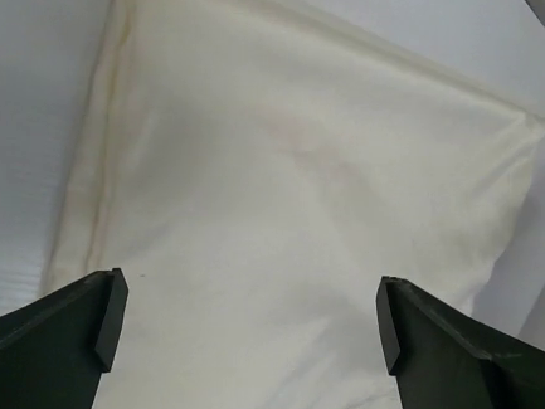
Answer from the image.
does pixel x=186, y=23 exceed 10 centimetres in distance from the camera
yes
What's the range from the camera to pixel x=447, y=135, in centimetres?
Close to 40.2 centimetres.
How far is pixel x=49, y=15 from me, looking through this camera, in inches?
Roughly 7.7 inches.
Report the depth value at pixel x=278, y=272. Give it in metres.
About 0.335 metres.
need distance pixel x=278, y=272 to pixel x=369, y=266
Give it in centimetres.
About 10.1 centimetres.
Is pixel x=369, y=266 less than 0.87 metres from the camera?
yes
